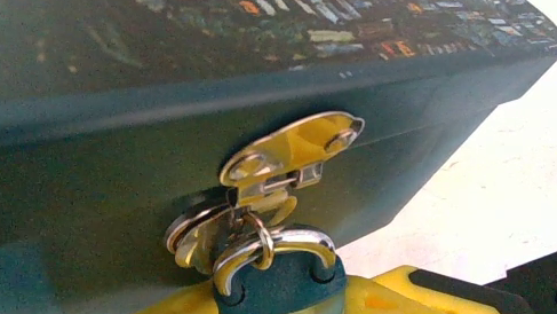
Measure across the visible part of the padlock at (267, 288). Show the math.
True size ≈ 2.4 cm
Edge pixels: (215, 297), (345, 275)
Size in the image = √((345 - 215)² + (297 - 275)²) = 132 px
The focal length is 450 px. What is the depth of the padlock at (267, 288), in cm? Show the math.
Distance = focal length × true size / size in the image = 450 × 2.4 / 132 = 8.2 cm
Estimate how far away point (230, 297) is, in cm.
7.9
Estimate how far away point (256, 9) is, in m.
0.064
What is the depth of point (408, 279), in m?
0.130
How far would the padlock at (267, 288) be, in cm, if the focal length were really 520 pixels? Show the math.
Distance = focal length × true size / size in the image = 520 × 2.4 / 132 = 9.5 cm
